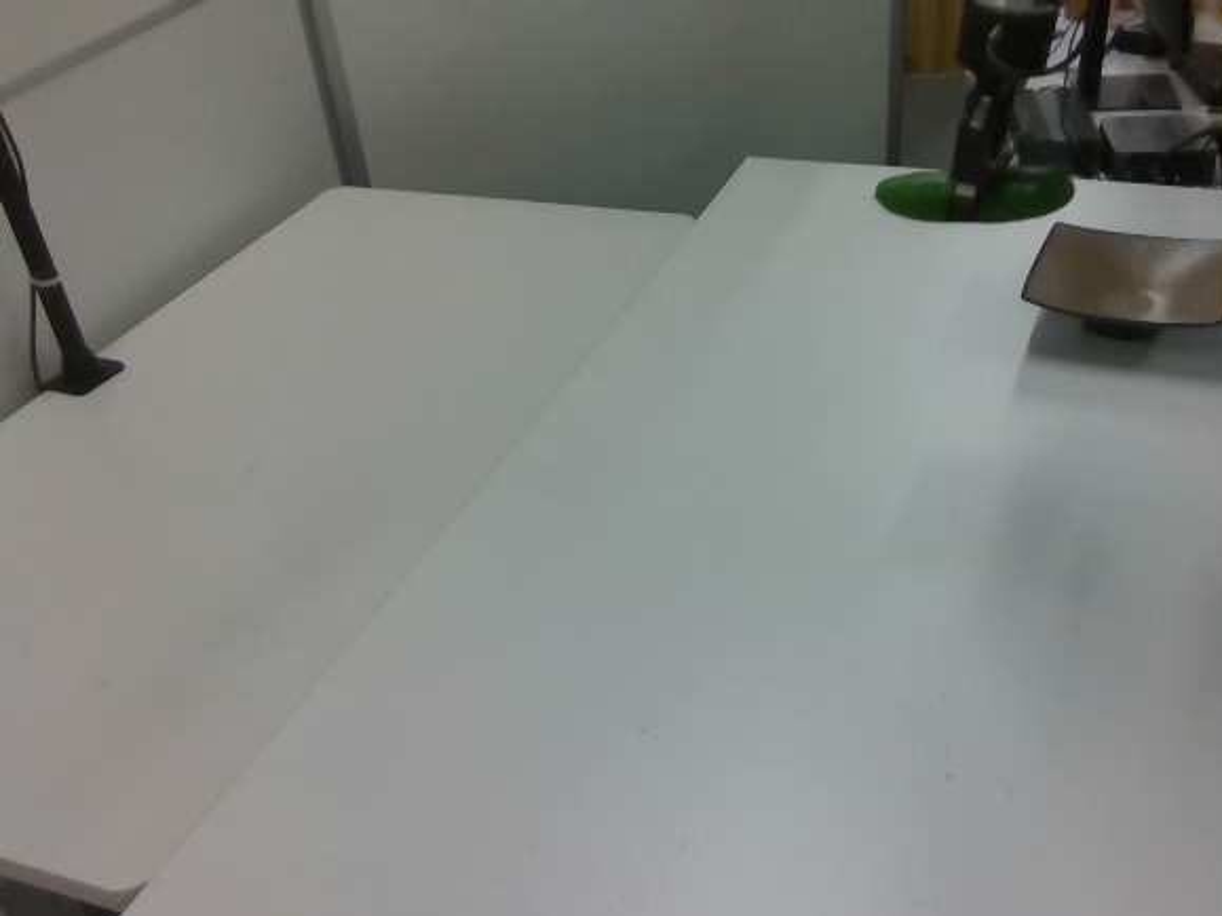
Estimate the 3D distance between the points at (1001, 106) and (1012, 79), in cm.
3.3
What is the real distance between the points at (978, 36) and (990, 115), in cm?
6.0
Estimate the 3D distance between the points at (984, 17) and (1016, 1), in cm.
3.0
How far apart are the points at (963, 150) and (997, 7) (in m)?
0.108
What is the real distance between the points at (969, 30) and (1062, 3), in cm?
7.1
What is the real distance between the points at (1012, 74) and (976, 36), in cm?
4.1
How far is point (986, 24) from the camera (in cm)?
99.2
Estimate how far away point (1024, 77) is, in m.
1.011
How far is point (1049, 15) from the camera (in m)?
1.007
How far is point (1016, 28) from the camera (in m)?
0.985
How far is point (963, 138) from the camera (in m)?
1.019
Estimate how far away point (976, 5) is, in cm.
101.5
